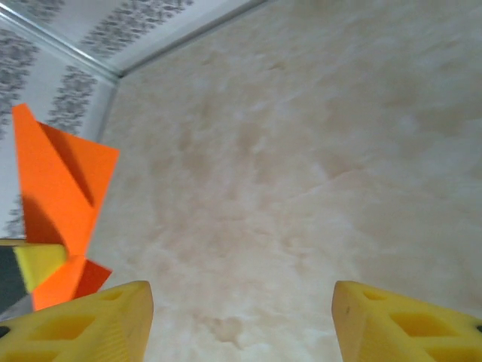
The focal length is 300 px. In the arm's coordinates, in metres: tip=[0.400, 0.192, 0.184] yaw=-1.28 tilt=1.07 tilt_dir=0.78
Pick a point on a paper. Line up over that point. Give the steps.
Paper: at (60, 181)
Going straight down, the gripper lands at: (397, 310)
Error right in the image: about -0.188 m
Error up in the image: about 0.097 m
Image right, in the arm's axes = (cos(yaw), sin(yaw)) = (cos(-1.28), sin(-1.28)) = (0.287, -0.958)
Image up, in the arm's axes = (-sin(yaw), cos(yaw)) = (0.958, 0.287)
Move = error right * image right + error up * image up = -0.188 * (0.287, -0.958) + 0.097 * (0.958, 0.287) = (0.039, 0.208) m
New position = tip + move = (0.400, 0.192) + (0.039, 0.208) = (0.439, 0.400) m
Distance to move = sqrt(0.039^2 + 0.208^2) = 0.212 m
Lined up to begin with (within 0.02 m)? 0.212 >= 0.02, so no
